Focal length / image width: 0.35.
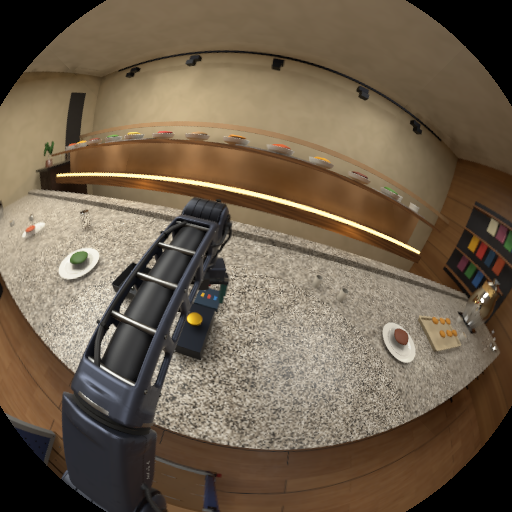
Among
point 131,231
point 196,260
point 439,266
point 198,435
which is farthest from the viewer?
point 439,266

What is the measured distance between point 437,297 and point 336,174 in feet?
5.728

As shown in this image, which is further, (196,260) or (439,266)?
(439,266)

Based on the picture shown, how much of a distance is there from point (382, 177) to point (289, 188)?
1.866m

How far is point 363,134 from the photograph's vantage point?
2250 millimetres

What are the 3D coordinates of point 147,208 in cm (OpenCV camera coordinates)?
(-87.8, -38.4, 122.7)

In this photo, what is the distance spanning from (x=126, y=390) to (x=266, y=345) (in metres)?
0.581

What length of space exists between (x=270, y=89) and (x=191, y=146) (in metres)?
1.880

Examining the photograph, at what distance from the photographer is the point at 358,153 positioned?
8.080ft

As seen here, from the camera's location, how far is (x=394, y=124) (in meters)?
1.968

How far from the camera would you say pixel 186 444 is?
65.3 centimetres

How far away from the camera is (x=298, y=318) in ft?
2.442

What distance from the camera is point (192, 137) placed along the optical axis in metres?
1.348

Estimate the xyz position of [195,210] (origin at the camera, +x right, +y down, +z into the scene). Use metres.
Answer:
(-0.106, -0.080, 0.294)

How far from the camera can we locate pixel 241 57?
170.8 cm

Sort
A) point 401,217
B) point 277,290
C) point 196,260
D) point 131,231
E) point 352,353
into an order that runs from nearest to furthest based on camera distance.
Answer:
1. point 196,260
2. point 352,353
3. point 277,290
4. point 131,231
5. point 401,217

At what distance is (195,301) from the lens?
67.4cm

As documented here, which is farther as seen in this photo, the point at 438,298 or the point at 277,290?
the point at 438,298

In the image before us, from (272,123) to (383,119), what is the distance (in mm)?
2120

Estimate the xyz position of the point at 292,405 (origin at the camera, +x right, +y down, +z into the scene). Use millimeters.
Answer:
(115, 473, 418)

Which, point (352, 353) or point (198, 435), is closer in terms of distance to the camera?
point (198, 435)

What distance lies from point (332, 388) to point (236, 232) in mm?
1062

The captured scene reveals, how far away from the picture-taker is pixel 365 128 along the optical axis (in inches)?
85.76
